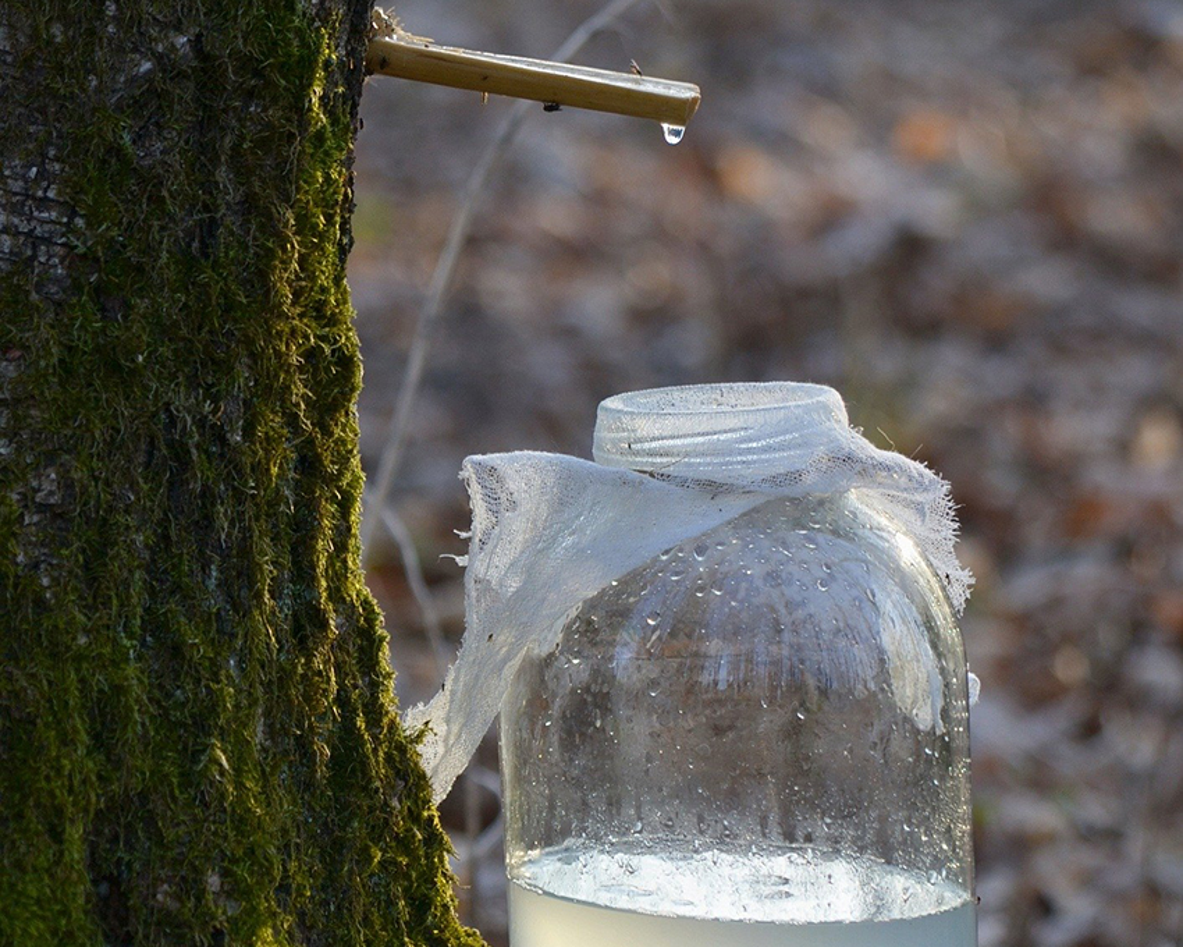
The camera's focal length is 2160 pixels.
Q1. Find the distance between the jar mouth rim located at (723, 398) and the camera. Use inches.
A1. 29.6in

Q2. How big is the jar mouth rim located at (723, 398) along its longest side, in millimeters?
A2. 83mm

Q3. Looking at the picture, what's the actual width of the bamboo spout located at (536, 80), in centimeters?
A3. 1.3cm

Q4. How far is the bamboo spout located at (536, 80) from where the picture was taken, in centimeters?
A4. 71.2cm

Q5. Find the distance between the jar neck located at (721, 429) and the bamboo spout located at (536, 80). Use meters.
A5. 0.132m

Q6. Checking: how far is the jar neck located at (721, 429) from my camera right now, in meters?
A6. 0.733m

